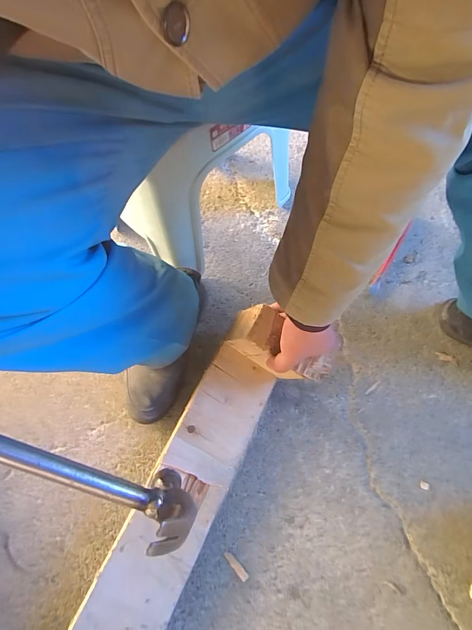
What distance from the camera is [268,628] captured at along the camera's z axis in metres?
0.472

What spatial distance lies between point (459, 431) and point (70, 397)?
2.219 ft

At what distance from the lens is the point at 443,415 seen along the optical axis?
586mm

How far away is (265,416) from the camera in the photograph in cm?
58.3

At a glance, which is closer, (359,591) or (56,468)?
(56,468)

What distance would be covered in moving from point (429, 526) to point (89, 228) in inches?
24.71

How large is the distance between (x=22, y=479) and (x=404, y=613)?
614 millimetres

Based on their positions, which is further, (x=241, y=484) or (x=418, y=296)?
(x=418, y=296)

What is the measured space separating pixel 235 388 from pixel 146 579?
0.288m

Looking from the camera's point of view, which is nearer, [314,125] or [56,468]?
[56,468]

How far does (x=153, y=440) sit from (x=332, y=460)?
11.87 inches

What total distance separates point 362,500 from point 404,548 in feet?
0.284

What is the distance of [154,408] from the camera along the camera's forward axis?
0.551 m

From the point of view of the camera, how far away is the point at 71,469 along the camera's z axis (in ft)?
0.755

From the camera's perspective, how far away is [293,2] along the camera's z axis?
238 millimetres

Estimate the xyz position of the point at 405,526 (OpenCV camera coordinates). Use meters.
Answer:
(0.263, 0.327, 0.523)

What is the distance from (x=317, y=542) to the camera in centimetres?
51.7

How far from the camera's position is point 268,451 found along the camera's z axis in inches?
22.14

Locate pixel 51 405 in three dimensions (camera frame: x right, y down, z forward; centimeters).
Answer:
(-32.4, 15.9, 59.4)

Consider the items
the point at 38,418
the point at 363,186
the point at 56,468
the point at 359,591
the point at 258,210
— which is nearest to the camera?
the point at 56,468

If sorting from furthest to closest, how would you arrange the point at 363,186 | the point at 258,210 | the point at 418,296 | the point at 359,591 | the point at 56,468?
the point at 258,210
the point at 418,296
the point at 359,591
the point at 363,186
the point at 56,468

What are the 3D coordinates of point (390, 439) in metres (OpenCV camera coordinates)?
(0.259, 0.209, 0.566)

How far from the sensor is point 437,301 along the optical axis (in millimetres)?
652
